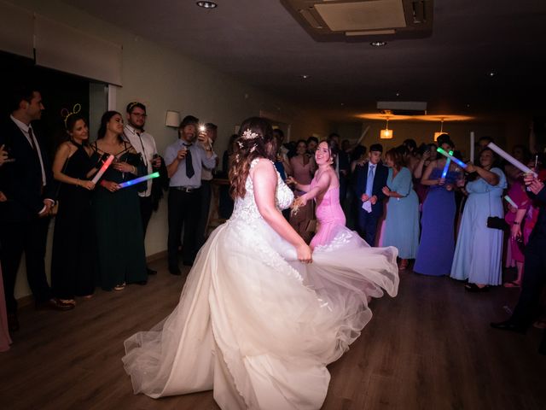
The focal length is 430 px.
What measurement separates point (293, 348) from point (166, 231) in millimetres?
3835

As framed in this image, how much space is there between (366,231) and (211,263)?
386cm

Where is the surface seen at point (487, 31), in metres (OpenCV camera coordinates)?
(2.10, -1.70, 4.20)

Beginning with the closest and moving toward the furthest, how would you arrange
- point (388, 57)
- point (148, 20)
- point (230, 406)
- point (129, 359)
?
point (230, 406) → point (129, 359) → point (148, 20) → point (388, 57)

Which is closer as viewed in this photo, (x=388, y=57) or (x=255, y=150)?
(x=255, y=150)

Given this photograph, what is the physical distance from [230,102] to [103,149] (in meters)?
3.96

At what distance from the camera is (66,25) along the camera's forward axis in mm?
3926

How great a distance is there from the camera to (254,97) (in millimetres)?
8750

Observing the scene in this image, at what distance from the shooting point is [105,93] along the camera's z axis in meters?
4.57

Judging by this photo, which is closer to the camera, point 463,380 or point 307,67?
point 463,380

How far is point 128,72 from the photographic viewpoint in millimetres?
4863

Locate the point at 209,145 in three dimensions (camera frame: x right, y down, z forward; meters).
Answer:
(-0.77, -0.72, 5.16)

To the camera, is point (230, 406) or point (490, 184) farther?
point (490, 184)

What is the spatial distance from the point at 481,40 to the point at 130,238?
4.20m

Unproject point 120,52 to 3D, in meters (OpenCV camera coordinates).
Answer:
(-1.66, -1.66, 4.67)

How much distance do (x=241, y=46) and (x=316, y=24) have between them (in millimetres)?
2122

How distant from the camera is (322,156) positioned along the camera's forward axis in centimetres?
392

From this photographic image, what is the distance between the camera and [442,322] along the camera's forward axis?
12.8ft

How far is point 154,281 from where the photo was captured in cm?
463

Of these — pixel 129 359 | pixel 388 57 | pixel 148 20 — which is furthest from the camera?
pixel 388 57

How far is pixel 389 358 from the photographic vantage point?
313 cm

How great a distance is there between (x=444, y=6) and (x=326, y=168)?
1644 mm

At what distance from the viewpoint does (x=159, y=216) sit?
5.65 meters
